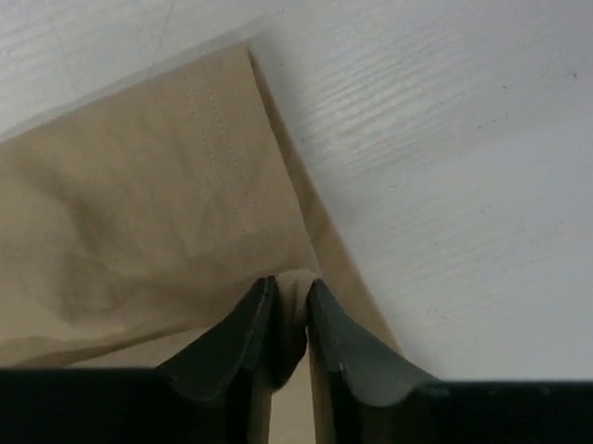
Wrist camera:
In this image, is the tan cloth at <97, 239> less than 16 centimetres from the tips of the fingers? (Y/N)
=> Y.
